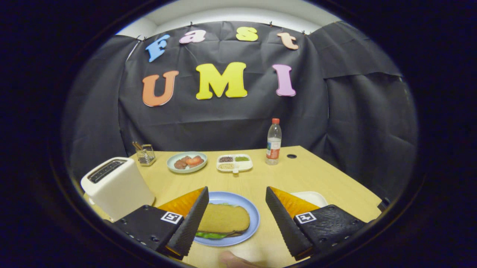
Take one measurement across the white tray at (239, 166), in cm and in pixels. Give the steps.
Physical span ≈ 15.9 cm
Opposite edges: (216, 164), (252, 162)
Span in the image = √((252 - 216)² + (164 - 162)²) = 36 px
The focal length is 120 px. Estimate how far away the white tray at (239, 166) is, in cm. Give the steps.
Distance = focal length × physical span / span in the image = 120 × 15.9 / 36 = 53.0 cm
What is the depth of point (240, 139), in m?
0.831
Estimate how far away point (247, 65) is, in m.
0.721
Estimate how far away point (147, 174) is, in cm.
38.1
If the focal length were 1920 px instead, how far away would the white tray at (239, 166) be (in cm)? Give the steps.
Distance = focal length × physical span / span in the image = 1920 × 15.9 / 36 = 848.0 cm
